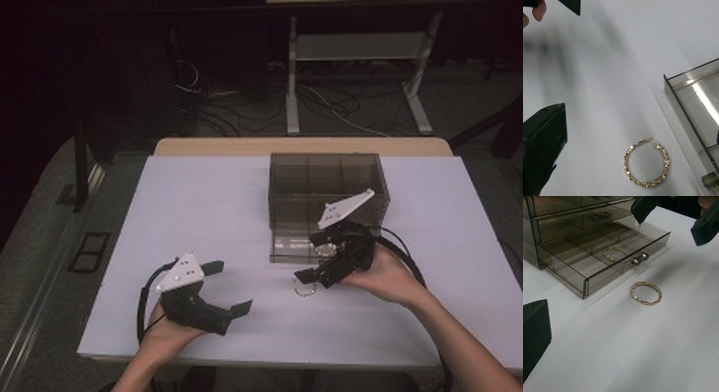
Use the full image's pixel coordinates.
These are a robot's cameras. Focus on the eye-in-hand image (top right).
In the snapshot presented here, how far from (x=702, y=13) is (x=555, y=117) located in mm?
268

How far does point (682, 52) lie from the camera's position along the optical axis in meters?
0.228

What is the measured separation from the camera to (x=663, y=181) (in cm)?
16.0

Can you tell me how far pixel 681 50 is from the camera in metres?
0.230

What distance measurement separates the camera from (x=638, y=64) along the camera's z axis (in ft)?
0.762

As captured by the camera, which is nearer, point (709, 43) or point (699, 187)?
point (699, 187)

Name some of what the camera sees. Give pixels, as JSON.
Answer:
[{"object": "gold hoop earring", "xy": [646, 163]}]

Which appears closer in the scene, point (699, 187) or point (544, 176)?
point (544, 176)

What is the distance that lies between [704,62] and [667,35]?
0.065m

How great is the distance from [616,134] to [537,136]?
134 mm

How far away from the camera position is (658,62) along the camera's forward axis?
227mm

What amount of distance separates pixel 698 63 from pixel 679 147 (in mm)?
108

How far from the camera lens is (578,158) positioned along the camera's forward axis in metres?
0.186

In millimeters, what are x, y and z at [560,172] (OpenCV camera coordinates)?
(-62, 77, 183)

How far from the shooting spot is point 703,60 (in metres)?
0.216

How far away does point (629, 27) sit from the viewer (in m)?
0.270

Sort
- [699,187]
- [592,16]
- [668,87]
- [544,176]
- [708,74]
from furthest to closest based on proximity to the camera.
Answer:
[592,16]
[708,74]
[668,87]
[699,187]
[544,176]

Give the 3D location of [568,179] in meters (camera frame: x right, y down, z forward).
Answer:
(-0.053, 0.081, 0.178)
